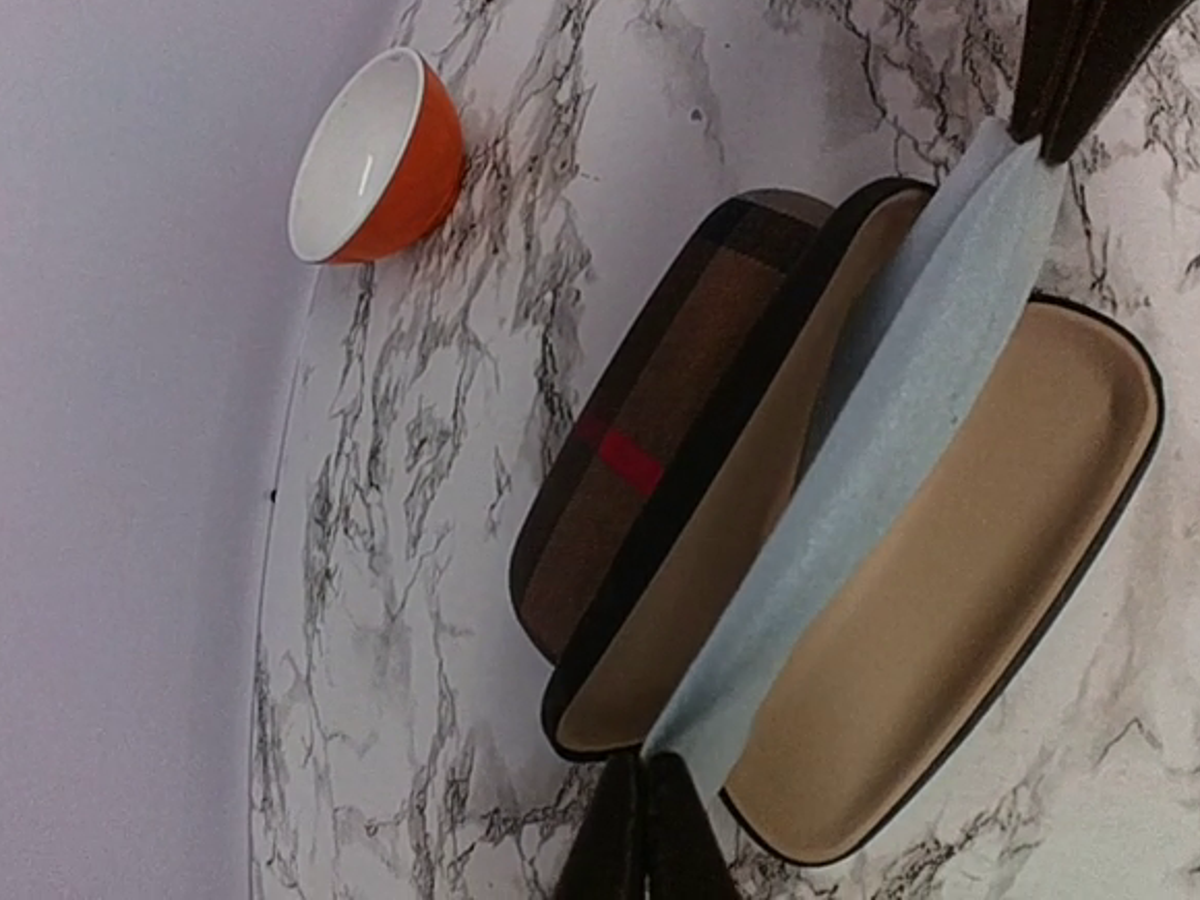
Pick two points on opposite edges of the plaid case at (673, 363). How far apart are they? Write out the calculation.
Real size ≈ 15.0 cm
Edges: (519, 617), (777, 193)
Apparent size = √((777 - 519)² + (617 - 193)²) = 496 px
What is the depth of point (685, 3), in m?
0.27
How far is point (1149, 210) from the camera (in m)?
0.15
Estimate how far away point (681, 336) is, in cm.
19.0
